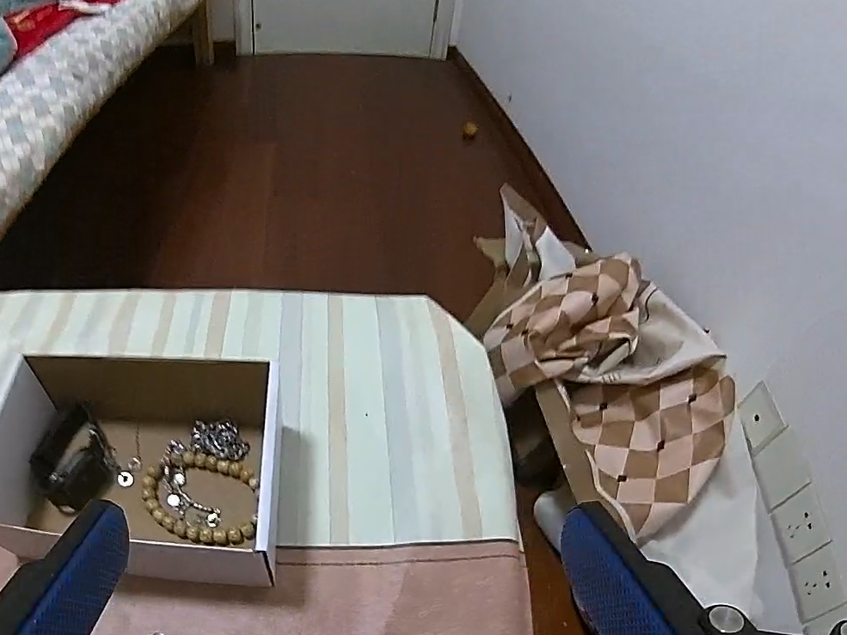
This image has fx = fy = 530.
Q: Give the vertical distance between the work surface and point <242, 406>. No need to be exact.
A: 23 mm
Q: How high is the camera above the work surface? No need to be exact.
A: 315 mm
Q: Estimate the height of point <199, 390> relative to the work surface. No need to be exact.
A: 38 mm
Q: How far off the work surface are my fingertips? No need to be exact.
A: 192 mm
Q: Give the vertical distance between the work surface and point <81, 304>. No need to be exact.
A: 0 mm
